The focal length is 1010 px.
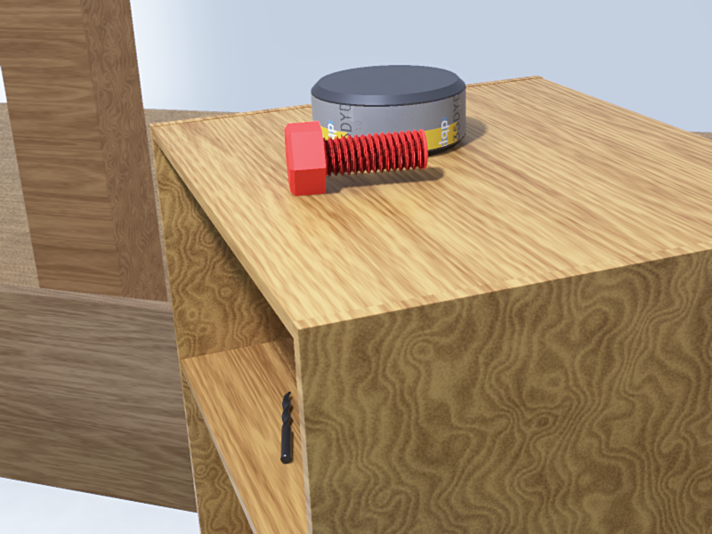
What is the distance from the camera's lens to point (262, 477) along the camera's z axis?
1.798ft

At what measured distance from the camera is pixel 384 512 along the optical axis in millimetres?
389

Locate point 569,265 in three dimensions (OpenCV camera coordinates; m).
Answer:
(0.083, -0.001, 0.391)

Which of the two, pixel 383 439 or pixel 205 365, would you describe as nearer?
pixel 383 439

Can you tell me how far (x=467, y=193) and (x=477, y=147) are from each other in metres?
0.079

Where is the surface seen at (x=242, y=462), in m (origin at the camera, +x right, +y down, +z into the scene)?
(-0.063, 0.109, 0.562)

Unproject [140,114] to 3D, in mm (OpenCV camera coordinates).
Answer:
(-590, -417, 2755)

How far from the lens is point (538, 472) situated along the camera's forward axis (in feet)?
1.341

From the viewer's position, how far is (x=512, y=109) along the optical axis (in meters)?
0.622

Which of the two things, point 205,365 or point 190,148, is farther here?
point 205,365

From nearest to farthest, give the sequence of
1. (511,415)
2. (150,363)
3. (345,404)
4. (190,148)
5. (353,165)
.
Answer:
(345,404) < (511,415) < (353,165) < (190,148) < (150,363)

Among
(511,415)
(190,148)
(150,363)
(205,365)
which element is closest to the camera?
(511,415)

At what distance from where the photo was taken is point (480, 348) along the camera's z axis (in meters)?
0.377

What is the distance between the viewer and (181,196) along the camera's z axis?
640 millimetres

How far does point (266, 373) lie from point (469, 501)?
0.277 metres

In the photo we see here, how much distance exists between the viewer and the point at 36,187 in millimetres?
2703

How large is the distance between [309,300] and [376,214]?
0.094 metres

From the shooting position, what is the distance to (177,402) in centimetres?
113.4

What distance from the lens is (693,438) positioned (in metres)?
0.433

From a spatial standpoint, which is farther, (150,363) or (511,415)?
(150,363)

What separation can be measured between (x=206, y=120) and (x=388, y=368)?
310 millimetres

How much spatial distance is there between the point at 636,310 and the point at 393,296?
0.100 meters

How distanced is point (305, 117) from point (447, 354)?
289 mm
